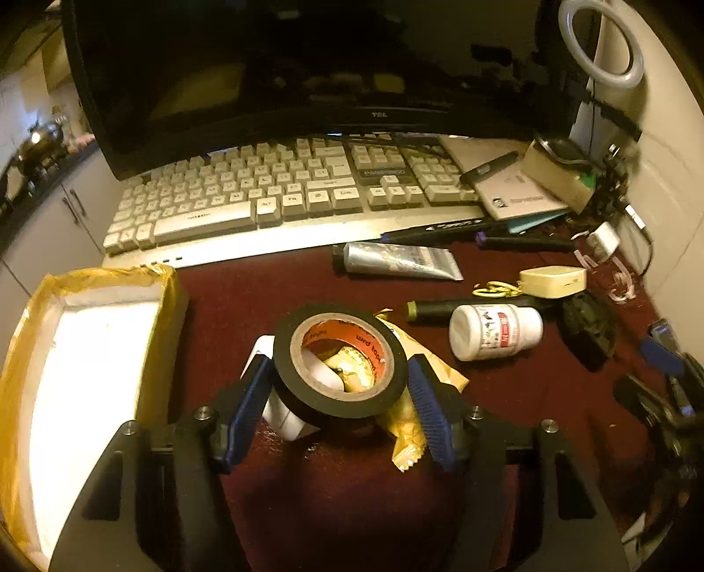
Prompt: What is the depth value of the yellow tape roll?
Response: I don't see any yellow tape roll in this image.

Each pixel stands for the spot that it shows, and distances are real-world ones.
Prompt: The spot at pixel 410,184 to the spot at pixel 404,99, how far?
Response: 12 centimetres.

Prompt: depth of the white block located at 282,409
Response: 12 centimetres.

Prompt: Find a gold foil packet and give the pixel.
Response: 405,423

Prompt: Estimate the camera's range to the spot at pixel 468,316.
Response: 15 centimetres.

